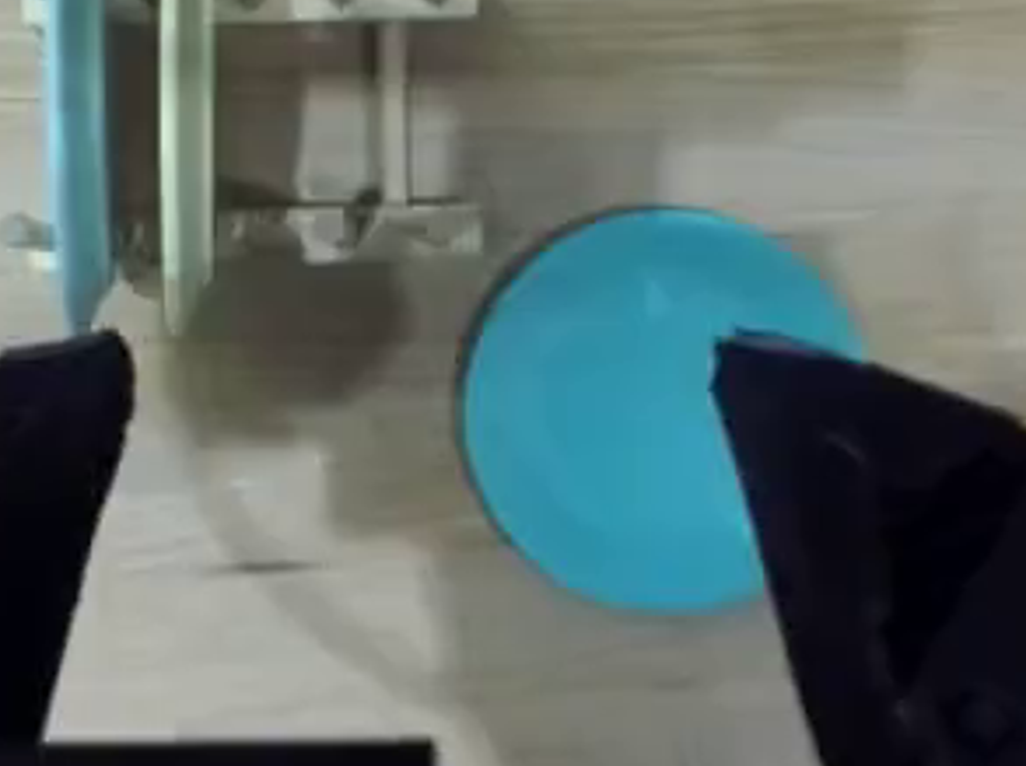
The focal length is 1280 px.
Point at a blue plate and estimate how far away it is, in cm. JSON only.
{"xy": [597, 452], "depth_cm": 36.8}
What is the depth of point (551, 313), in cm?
36.7
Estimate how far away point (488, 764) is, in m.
0.38
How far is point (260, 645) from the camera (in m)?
0.37
